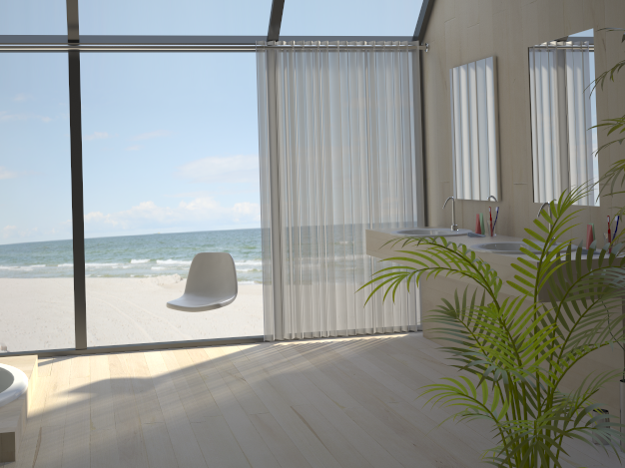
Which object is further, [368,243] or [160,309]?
[160,309]

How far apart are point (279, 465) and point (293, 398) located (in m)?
1.05

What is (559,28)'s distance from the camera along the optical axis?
4568 millimetres

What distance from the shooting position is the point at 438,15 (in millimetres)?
6084

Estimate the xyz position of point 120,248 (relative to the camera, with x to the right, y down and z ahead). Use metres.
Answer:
(-3.50, 0.27, 16.06)

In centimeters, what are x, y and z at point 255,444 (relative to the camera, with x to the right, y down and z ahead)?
(-25, 92, 397)

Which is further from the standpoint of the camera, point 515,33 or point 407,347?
point 407,347

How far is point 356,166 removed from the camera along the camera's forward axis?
6247mm

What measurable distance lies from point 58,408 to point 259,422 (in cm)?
110

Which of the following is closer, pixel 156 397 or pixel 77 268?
pixel 156 397

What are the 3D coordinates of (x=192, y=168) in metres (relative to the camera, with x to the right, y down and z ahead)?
(-2.22, -1.22, 16.21)

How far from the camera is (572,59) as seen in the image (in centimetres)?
448

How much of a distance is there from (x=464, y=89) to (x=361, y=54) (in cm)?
88

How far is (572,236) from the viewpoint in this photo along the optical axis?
4594 mm

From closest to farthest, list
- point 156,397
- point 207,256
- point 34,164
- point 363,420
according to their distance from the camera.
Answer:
point 363,420, point 156,397, point 207,256, point 34,164

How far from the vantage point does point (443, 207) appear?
5652 mm

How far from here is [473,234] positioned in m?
5.27

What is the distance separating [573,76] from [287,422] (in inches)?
87.8

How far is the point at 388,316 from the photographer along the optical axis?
637 centimetres

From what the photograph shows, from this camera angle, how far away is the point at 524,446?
8.58 ft

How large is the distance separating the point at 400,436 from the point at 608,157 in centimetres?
163

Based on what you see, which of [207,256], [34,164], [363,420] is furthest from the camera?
[34,164]

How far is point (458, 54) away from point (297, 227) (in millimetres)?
1602
